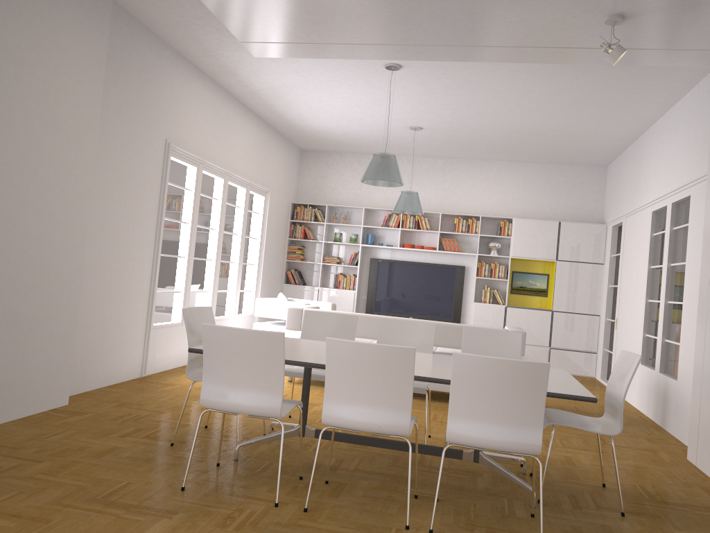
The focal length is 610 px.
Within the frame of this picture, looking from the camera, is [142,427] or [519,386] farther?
[142,427]

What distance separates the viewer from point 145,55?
19.8ft

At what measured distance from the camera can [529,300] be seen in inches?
409

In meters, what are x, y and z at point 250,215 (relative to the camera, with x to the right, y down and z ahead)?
(-1.58, -0.57, 9.28)

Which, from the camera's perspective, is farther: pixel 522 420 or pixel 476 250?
pixel 476 250

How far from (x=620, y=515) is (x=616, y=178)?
23.0 feet

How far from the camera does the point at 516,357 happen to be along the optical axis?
494 cm

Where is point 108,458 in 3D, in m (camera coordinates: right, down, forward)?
(-1.52, 1.26, 3.79)

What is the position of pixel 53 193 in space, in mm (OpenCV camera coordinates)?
(-2278, -455, 4639)

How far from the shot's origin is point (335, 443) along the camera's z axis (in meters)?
4.62

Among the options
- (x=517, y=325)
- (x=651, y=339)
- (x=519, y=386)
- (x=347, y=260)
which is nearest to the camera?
(x=519, y=386)

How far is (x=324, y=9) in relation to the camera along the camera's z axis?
4.83 m

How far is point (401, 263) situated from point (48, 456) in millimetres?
7597

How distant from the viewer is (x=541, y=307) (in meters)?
10.4

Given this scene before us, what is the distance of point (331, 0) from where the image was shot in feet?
15.3

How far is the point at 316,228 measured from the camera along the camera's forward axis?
11.2 meters

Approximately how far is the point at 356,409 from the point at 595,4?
327 cm

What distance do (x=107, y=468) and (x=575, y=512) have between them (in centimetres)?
276

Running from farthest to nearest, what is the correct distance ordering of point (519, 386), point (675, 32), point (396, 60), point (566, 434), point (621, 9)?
point (396, 60) > point (566, 434) > point (675, 32) > point (621, 9) > point (519, 386)

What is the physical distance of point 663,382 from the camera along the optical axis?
6456 millimetres

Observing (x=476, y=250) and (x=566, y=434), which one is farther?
(x=476, y=250)

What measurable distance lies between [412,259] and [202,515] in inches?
316

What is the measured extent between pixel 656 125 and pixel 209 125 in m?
5.50
